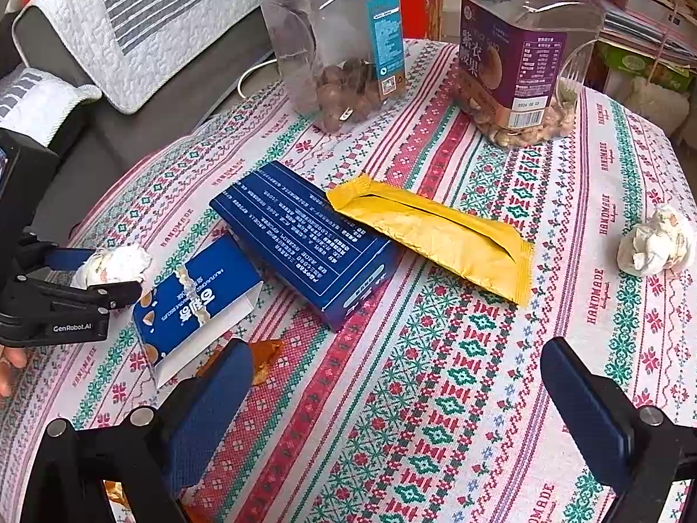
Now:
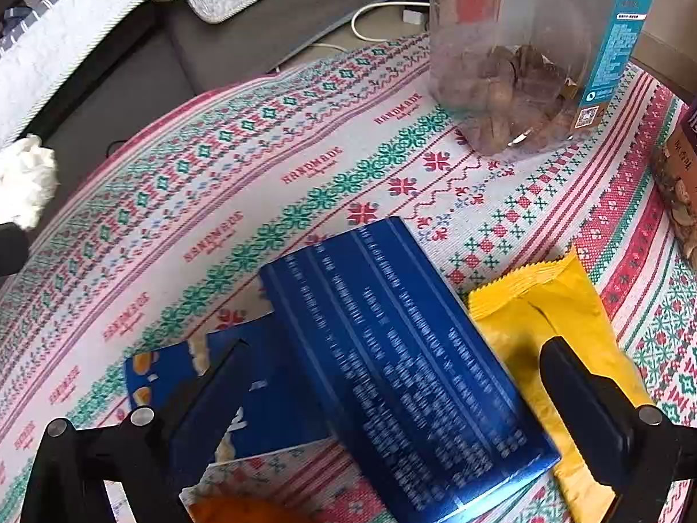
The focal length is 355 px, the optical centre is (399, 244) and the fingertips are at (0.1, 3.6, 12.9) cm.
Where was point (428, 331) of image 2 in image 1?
[298, 198]
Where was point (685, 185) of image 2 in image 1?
[474, 99]
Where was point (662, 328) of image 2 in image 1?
[479, 184]
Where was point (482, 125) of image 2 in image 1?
[323, 115]
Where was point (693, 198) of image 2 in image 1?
[480, 103]
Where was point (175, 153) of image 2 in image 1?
[137, 195]
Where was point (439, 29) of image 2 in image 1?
[286, 70]
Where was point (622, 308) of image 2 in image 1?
[442, 181]
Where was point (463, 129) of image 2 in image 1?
[316, 123]
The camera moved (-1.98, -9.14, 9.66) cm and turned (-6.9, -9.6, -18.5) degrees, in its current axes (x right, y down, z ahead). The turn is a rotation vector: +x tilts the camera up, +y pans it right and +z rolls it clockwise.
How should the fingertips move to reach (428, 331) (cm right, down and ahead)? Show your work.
In image 1: (298, 198)
Lens distortion: small
Without the rotation = (298, 198) rotated by (6.9, 9.6, 18.5) degrees = (384, 136)
Shift in y = 136 - 331 = -195 px
Pixels from centre = 136 - 244 = -108 px
Depth = (focal length * move down - pixels from centre * move ahead) / shift = (355 * (-9.14) - (-108) * 9.66) / (-195) = (-3244.7 - (-1043.28)) / (-195) = -2201.42 / (-195) = 11.3 cm
Right of the camera = (x - centre x) * depth / focal length = (428 - 399) * 11.3 / 355 = 0.9 cm
Down from the camera = (y - centre y) * depth / focal length = (331 - 244) * 11.3 / 355 = 2.8 cm
Offset = (right, down, depth) - fingertips = (0.9, 2.8, 11.3) - (0.1, 3.6, 12.9) = (0.8, -0.8, -1.6) cm
Is that point where the fingertips would close? maybe
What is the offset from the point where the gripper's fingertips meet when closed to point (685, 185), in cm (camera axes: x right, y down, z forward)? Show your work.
In image 1: (474, 99)
Lens distortion: noticeable, but triangulation still works here
Without the rotation = (474, 99) rotated by (6.9, 9.6, 18.5) degrees = (600, 82)
Shift in y = 82 - 185 = -103 px
Pixels from centre = 82 - 244 = -162 px
Depth = (focal length * move down - pixels from centre * move ahead) / shift = (355 * (-9.14) - (-162) * 9.66) / (-103) = (-3244.7 - (-1564.92)) / (-103) = -1679.78 / (-103) = 16.3 cm
Right of the camera: about 17.6 cm
Down from the camera: about -3.6 cm
Offset = (right, down, depth) - fingertips = (17.6, -3.6, 16.3) - (0.1, 3.6, 12.9) = (17.5, -7.2, 3.4) cm
Is that point where the fingertips would close? no
